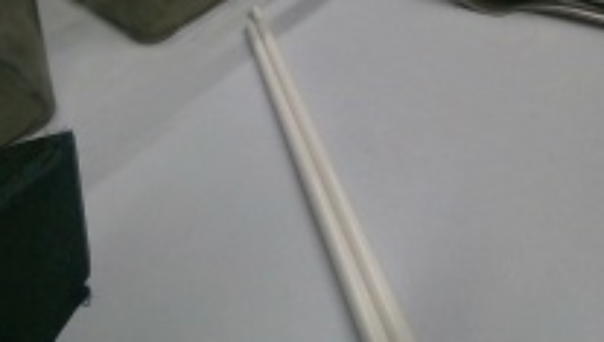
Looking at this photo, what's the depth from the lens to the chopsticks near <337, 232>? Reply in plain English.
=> 0.202m.
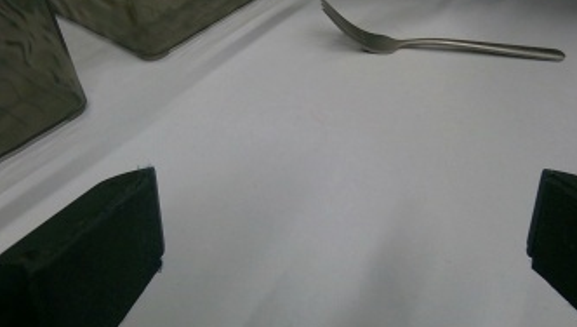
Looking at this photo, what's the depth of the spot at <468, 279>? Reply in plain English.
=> 0.154m.
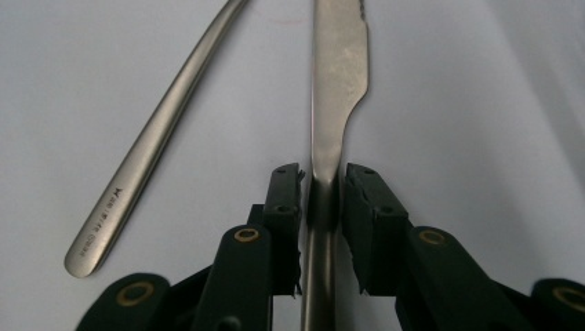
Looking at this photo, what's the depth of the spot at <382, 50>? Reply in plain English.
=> 0.111m.
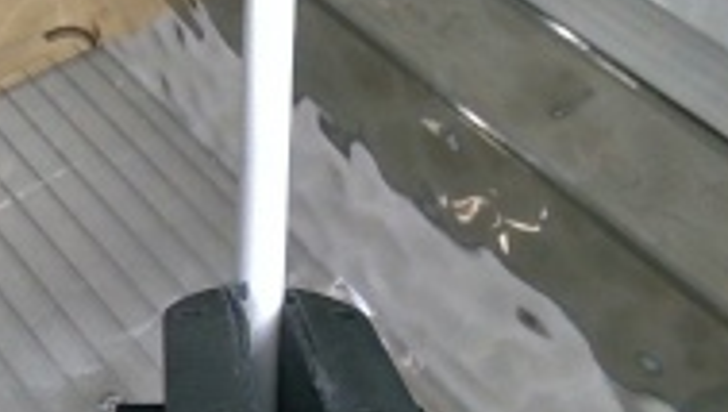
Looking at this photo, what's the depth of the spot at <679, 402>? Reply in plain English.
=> 0.178m.
